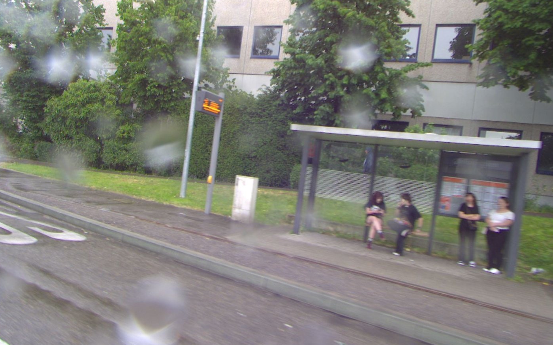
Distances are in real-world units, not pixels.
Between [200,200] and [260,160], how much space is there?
510 centimetres

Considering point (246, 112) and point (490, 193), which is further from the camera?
point (246, 112)

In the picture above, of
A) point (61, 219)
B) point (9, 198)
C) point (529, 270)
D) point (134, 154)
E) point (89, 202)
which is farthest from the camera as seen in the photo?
point (134, 154)

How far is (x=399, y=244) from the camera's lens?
862 centimetres

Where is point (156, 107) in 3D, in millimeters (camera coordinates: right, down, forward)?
(-6085, -3173, 19435)

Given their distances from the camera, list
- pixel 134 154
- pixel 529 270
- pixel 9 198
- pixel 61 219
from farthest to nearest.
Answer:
pixel 134 154, pixel 9 198, pixel 529 270, pixel 61 219

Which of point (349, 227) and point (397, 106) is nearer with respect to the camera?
point (349, 227)

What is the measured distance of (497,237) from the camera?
317 inches

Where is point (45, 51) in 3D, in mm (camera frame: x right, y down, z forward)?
(-12561, -6348, 20723)

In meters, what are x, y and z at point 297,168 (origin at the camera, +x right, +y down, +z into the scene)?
(0.85, -0.13, 16.09)

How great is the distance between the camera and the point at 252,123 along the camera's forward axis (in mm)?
17305

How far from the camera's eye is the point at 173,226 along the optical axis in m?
8.53

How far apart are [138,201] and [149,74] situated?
8635 millimetres

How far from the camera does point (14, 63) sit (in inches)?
856

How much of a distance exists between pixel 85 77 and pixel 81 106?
4.71 metres

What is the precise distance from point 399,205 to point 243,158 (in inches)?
372

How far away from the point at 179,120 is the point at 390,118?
10.4 m

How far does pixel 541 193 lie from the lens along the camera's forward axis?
17490 millimetres

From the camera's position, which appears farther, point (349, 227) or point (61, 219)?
point (349, 227)

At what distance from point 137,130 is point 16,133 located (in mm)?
9946

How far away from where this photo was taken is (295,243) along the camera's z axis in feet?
27.8

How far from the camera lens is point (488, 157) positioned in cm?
859

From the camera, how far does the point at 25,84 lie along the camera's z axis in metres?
22.6
